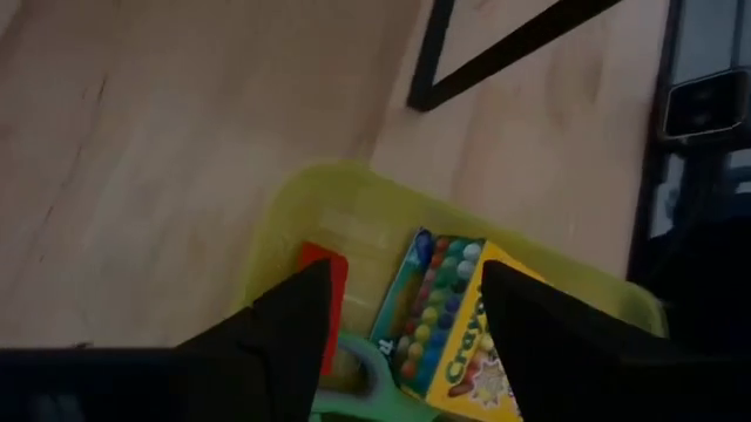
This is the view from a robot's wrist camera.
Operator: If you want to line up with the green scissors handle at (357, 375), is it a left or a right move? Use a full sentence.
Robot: Horizontally, the green scissors handle at (357, 375) is offset from the gripper to the left.
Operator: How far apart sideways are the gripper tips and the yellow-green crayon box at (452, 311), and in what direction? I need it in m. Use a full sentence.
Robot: The horizontal offset in the image from the tool tip to the yellow-green crayon box at (452, 311) is 0.021 m right.
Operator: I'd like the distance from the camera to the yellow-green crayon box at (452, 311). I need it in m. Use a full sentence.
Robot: Judging by eye, the yellow-green crayon box at (452, 311) is 0.162 m from the camera.
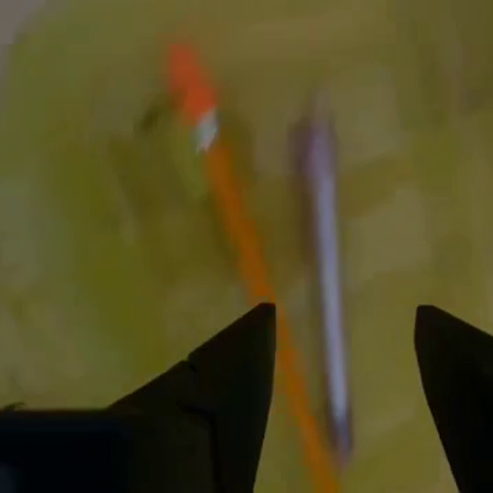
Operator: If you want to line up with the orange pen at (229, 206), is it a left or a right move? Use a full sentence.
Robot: Horizontally, the orange pen at (229, 206) is offset from the gripper to the left.
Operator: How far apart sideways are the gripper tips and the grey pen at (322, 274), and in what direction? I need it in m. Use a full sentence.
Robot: The horizontal offset in the image from the tool tip to the grey pen at (322, 274) is 0.006 m left.
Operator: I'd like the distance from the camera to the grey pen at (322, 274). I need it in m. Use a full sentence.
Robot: Judging by eye, the grey pen at (322, 274) is 0.170 m from the camera.
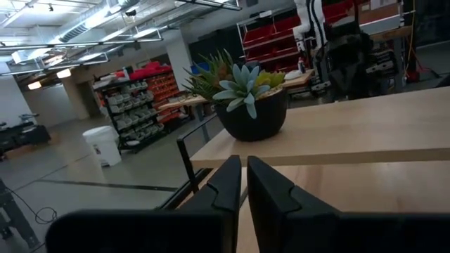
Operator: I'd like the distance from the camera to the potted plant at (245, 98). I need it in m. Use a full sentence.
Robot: Judging by eye, the potted plant at (245, 98) is 0.257 m from the camera.
